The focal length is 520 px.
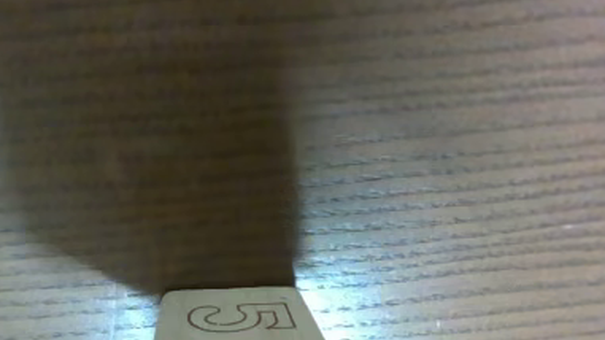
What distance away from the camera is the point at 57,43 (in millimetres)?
89

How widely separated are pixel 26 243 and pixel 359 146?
0.233 feet

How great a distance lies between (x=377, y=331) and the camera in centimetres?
12.2

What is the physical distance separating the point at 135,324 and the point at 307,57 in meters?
0.067

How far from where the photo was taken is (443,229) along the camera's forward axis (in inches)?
4.62

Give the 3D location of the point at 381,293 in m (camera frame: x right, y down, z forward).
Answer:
(0.018, 0.028, 0.119)

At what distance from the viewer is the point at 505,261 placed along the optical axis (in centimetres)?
12.3

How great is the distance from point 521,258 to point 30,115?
11.0cm

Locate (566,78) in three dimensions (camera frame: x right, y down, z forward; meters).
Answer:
(0.052, -0.018, 0.112)

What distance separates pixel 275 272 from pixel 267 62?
0.146 feet

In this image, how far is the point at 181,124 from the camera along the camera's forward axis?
98 millimetres

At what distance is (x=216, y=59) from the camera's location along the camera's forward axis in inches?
3.80

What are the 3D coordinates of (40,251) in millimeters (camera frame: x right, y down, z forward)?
(-54, 17, 99)

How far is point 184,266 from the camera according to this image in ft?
0.352

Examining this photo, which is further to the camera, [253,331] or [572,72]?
[572,72]

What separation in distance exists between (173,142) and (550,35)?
0.076 m

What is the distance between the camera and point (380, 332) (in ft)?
0.402

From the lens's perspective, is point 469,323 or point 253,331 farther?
point 469,323

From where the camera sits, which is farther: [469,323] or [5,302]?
[469,323]

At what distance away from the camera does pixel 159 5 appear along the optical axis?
0.092m
